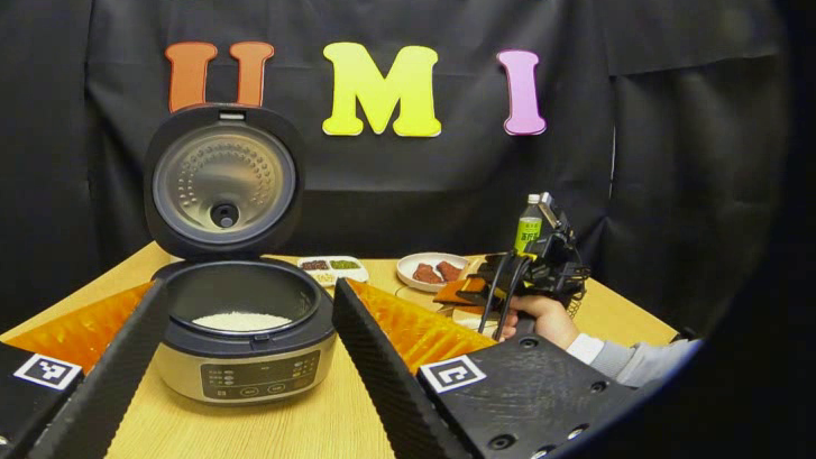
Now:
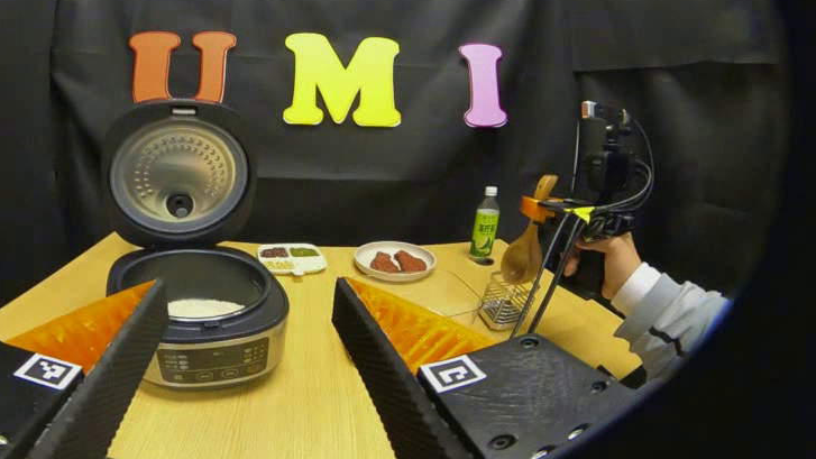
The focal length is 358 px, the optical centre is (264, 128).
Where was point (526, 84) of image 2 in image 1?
[563, 91]
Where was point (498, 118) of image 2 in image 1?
[537, 125]
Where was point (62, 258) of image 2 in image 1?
[95, 270]
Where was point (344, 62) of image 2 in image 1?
[382, 71]
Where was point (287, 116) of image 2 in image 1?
[327, 126]
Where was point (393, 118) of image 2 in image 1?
[433, 127]
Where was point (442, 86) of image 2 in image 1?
[481, 94]
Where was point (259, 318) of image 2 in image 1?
[307, 332]
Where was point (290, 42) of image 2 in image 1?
[328, 51]
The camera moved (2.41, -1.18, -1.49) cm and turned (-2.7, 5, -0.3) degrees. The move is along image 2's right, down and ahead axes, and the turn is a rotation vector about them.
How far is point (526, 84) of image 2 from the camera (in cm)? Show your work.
In image 1: (563, 91)
Lens distortion: too large to triangulate
Estimated depth: about 87.9 cm
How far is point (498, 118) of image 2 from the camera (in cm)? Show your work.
In image 1: (537, 125)
Lens distortion: too large to triangulate
Estimated depth: about 90.0 cm
